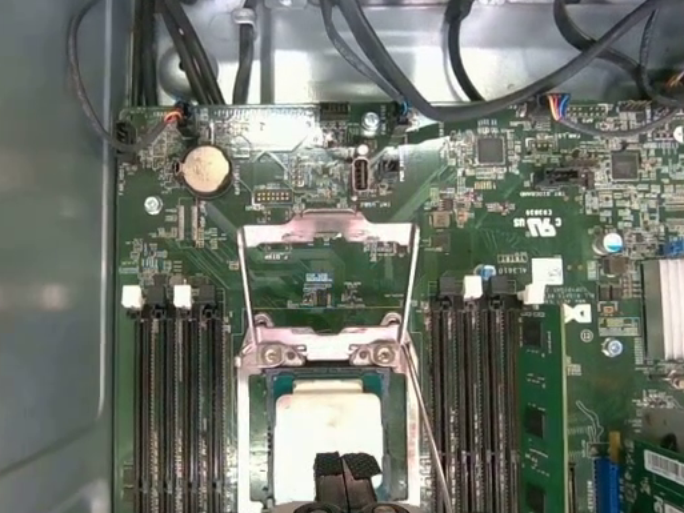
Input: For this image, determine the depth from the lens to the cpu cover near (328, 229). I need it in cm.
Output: 22.7 cm.
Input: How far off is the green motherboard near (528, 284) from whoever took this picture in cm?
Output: 20.9 cm.
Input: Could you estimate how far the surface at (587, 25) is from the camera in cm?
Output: 25.9 cm.
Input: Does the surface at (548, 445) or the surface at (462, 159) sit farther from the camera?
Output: The surface at (462, 159).
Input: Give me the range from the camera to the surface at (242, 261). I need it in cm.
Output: 21.7 cm.
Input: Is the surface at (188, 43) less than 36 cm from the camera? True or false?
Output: True.
